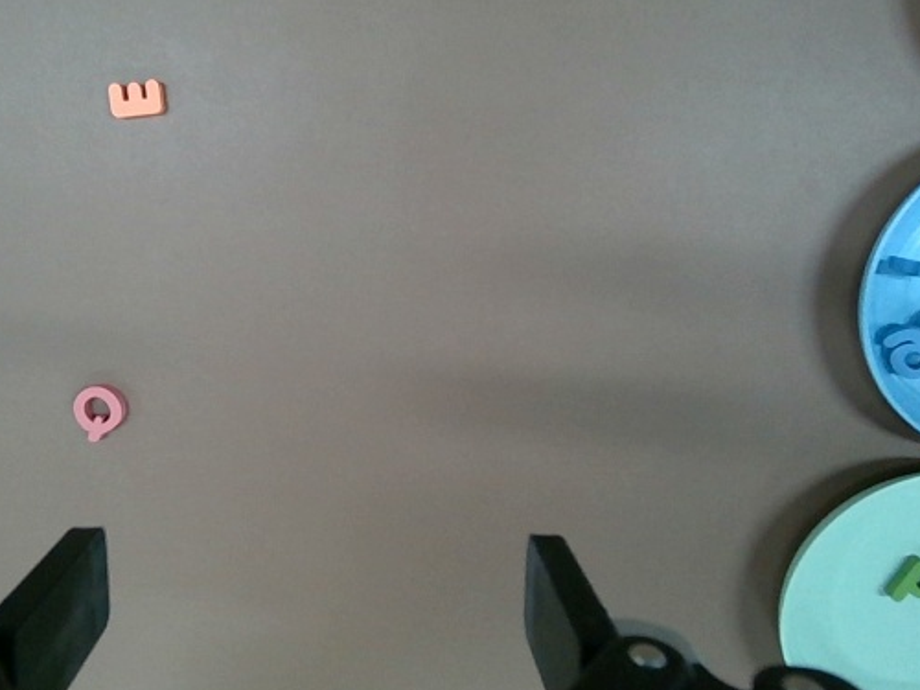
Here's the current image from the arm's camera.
How far must I push the gripper forward so the fingertips line up with the blue plate near (x=902, y=291)? Answer in centimetres. Round it.

27 cm

Which way must you shift to be aligned with the blue plate near (x=902, y=291): left or right?

Right

wrist camera: gripper needs up or down to point at the blue plate near (x=902, y=291)?

Up

